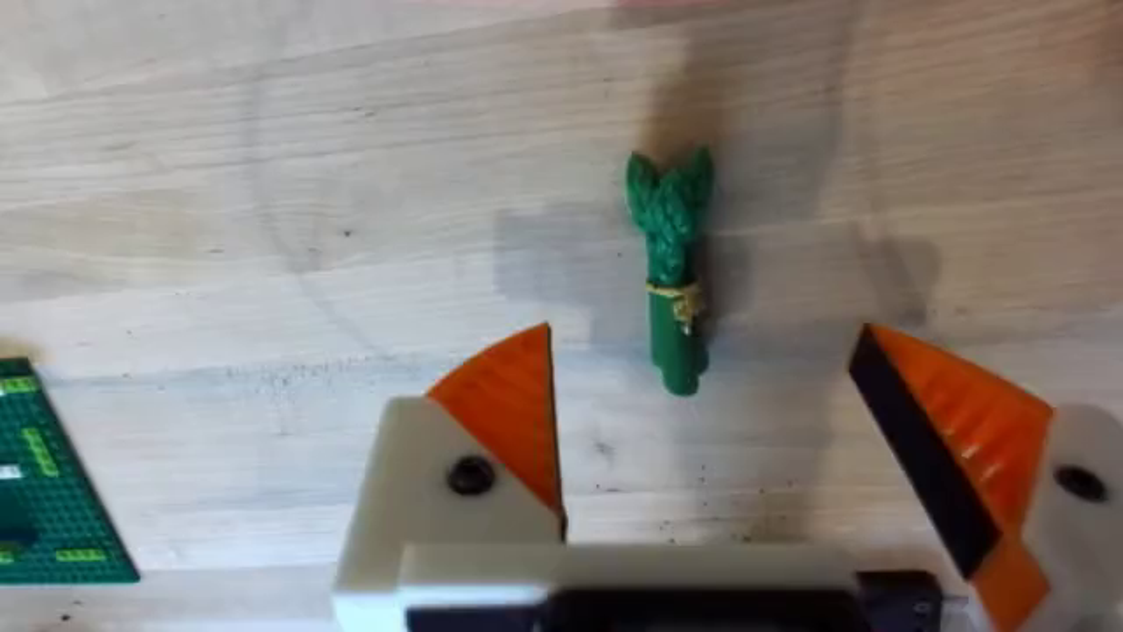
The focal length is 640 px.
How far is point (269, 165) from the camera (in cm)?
28.3
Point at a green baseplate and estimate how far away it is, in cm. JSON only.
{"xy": [35, 474], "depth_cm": 37.0}
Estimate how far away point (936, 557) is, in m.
0.329
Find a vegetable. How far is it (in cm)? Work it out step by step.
Pixel: (671, 264)
Edge pixels: (669, 165), (669, 392)
Size in the image = 392 - 165 = 227 px
Physical size ≈ 9.6 cm
Depth = focal length · physical size / size in the image = 640 · 9.6 / 227 = 27.1 cm
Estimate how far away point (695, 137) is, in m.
0.257
